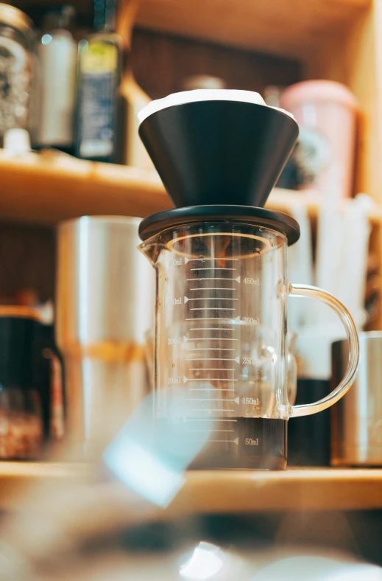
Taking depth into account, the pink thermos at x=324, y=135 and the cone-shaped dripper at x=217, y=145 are 32.1 centimetres apart.
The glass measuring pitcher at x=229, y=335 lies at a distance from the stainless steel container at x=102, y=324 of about 14.5 centimetres.
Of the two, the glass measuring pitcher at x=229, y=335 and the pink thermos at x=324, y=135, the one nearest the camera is the glass measuring pitcher.
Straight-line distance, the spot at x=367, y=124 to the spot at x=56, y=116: 29.4 centimetres.
